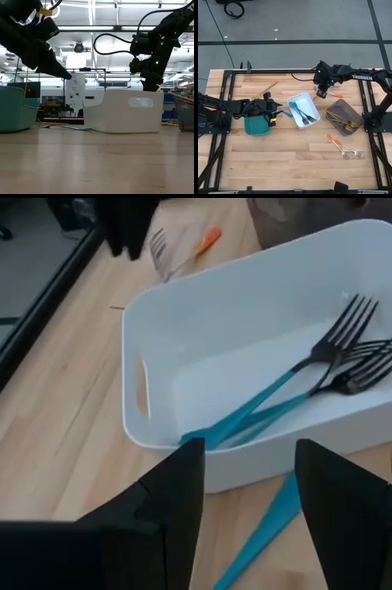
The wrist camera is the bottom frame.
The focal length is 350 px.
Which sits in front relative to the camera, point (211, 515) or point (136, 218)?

point (211, 515)

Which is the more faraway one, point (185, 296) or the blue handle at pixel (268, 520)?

point (185, 296)

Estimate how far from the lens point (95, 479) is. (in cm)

27.2

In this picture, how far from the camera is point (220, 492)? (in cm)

23.4

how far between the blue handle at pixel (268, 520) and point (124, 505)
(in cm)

16.7

